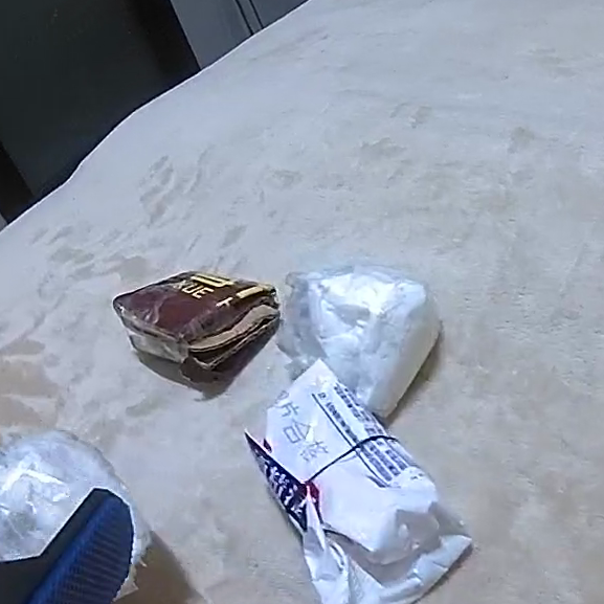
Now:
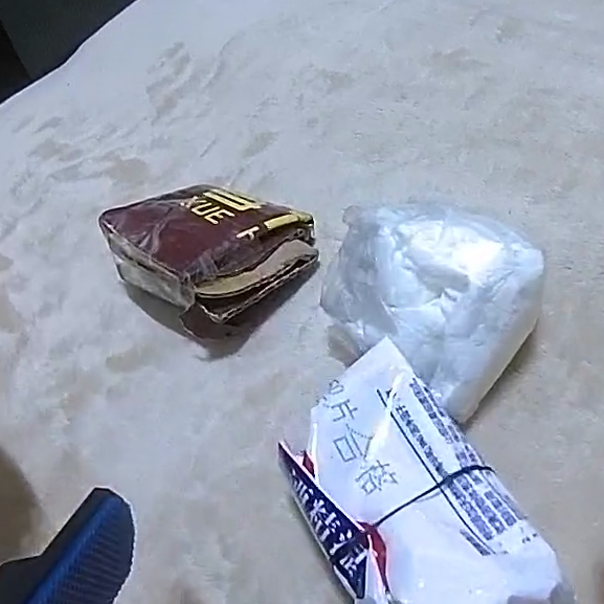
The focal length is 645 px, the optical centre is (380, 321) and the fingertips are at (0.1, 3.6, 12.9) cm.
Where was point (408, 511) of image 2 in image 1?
[333, 467]
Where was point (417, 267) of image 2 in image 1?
[335, 307]
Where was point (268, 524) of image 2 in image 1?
[251, 508]
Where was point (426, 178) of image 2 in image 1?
[358, 246]
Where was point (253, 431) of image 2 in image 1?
[238, 445]
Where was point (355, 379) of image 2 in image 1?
[297, 389]
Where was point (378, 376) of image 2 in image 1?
[313, 385]
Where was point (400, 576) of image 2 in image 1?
[328, 508]
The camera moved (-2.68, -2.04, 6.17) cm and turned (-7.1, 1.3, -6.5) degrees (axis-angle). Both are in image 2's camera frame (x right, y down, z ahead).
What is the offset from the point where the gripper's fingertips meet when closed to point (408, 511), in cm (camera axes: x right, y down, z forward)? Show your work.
Match in image 1: (333, 467)
Lens distortion: small
With the camera's turn undone = (333, 467) rotated by (7.1, -1.3, 6.5) degrees = (308, 378)
Parallax in y = 378 - 511 = -133 px
Pixels from centre = 378 - 321 = 57 px
Depth = (focal length × move down - pixels from centre × move ahead) / parallax = (645 × (-2.04) - 57 × 6.17) / (-133) = (-1315.8 - 351.69) / (-133) = -1667.49 / (-133) = 12.5 cm
Right of the camera = (x - centre x) × depth / focal length = (408 - 380) × 12.5 / 645 = 0.5 cm
Down from the camera = (y - centre y) × depth / focal length = (511 - 321) × 12.5 / 645 = 3.7 cm
Offset = (right, down, depth) - fingertips = (0.5, 3.7, 12.5) - (0.1, 3.6, 12.9) = (0.4, 0.1, -0.4) cm
Would closing now pinch that exact spot? yes
